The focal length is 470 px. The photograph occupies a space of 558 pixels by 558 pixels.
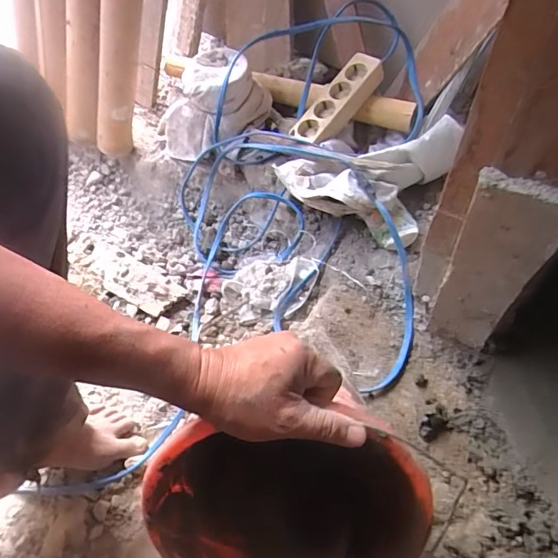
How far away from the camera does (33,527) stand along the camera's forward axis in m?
0.621

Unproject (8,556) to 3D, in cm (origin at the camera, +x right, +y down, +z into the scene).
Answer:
(-34.9, 35.8, 60.1)

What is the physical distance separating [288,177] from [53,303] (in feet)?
1.666

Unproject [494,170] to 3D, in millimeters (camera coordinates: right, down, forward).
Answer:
(197, -99, 425)

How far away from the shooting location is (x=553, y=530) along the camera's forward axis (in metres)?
0.504

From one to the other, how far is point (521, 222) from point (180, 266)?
0.569m

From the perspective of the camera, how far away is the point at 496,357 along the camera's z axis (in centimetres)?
60.3

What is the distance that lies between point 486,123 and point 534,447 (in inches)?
15.14

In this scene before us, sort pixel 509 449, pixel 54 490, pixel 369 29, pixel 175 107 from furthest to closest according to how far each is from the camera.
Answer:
pixel 175 107 > pixel 369 29 > pixel 54 490 > pixel 509 449

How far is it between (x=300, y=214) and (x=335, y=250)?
0.095 m

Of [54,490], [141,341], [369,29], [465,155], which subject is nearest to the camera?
[141,341]

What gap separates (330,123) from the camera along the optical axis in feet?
2.553

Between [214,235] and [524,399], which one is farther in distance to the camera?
[214,235]

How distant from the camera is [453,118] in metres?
0.733

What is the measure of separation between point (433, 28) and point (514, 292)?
1.577 ft

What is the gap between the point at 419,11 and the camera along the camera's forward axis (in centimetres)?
100.5

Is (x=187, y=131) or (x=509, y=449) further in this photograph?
(x=187, y=131)

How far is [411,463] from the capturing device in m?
0.367

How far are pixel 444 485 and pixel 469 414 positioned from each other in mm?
93

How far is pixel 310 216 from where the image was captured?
81.7 cm

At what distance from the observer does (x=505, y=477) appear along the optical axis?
539 mm

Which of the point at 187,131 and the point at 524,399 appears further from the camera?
the point at 187,131

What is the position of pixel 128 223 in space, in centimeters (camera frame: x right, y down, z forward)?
(-30.3, -11.1, 93.3)
